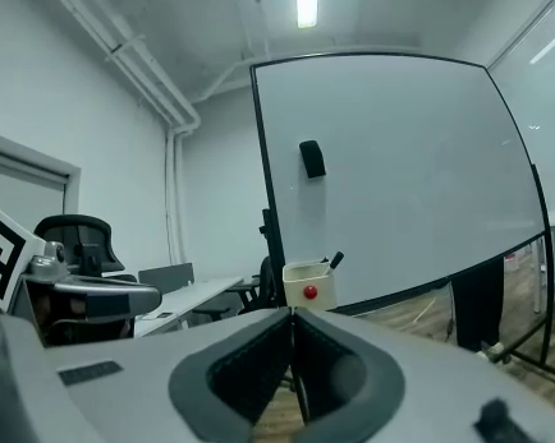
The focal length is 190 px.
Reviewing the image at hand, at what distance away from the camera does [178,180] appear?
2.43 meters

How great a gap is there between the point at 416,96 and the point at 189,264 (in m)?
2.51

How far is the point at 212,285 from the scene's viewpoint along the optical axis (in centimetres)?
203.8

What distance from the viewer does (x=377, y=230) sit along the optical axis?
1.669 feet

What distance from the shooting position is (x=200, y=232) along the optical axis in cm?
243.2

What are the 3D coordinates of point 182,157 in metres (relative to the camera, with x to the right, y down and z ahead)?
(-1.364, -0.896, 2.538)

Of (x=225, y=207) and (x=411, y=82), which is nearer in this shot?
(x=411, y=82)

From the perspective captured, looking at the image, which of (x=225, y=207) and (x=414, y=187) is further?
(x=225, y=207)

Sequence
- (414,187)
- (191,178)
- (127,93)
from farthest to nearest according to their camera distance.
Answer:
(191,178)
(127,93)
(414,187)

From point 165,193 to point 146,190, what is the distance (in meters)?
0.34

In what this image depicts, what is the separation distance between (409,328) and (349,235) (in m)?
1.87

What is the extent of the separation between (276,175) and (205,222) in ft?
6.89

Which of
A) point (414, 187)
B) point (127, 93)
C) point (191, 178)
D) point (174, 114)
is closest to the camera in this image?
point (414, 187)

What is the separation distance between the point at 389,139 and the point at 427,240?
339mm

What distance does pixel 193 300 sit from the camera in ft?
4.63

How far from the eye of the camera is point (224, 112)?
2539mm

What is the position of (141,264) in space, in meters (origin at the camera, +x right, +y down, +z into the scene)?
(-1.318, 0.426, 1.662)

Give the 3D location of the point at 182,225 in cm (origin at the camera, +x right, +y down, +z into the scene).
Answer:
(-121.5, 5.5, 235.2)

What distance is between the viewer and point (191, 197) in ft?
8.13

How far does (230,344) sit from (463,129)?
3.009 feet

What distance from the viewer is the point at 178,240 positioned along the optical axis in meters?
2.29

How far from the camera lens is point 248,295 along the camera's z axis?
2038 millimetres

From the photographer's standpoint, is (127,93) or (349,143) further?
(127,93)
